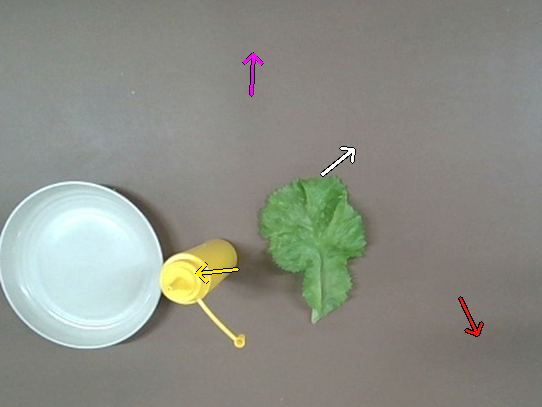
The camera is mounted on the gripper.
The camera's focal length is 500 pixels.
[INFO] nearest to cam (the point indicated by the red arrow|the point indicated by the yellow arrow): The point indicated by the yellow arrow
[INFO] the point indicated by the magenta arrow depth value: 23 inches
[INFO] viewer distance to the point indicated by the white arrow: 23 inches
